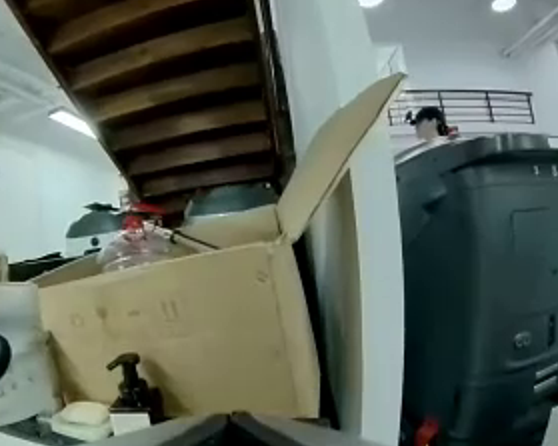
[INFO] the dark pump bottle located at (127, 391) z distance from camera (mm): 370
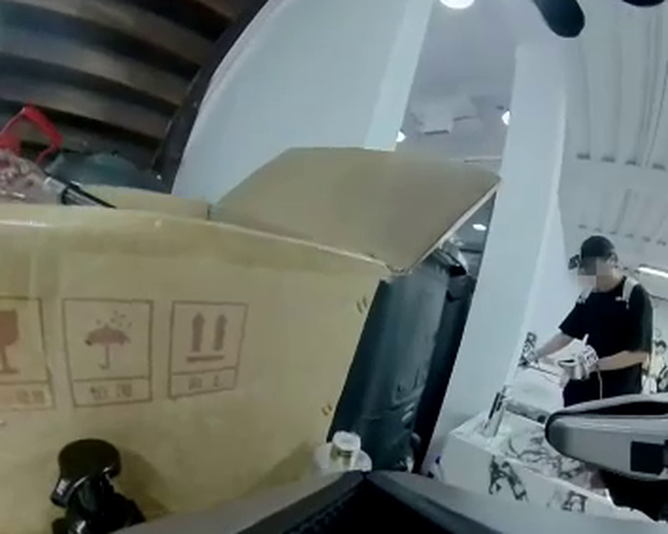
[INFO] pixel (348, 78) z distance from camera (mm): 697
